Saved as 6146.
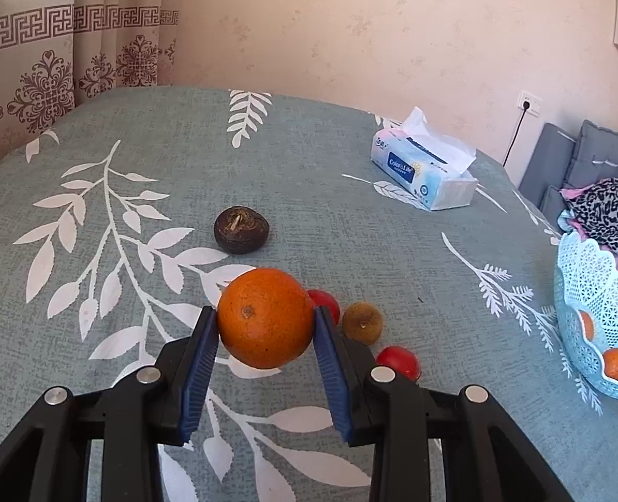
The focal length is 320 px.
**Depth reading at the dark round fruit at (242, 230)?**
0.221 m

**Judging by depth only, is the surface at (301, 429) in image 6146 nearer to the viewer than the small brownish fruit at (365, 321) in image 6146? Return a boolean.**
true

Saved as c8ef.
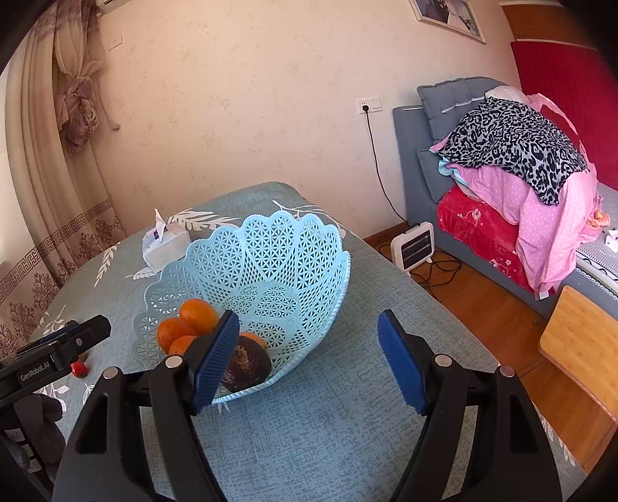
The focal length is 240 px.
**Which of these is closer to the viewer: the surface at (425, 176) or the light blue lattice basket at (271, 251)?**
the light blue lattice basket at (271, 251)

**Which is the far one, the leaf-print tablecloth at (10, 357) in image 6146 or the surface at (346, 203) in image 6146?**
the surface at (346, 203) in image 6146

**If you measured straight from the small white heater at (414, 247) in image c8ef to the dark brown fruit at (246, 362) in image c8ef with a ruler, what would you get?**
1.261 m

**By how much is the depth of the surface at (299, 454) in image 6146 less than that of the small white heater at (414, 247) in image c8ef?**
1.082 m

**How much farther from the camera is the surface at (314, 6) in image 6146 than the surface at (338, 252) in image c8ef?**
0.637 m

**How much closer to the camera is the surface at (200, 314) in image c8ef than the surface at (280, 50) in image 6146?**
0.719 m

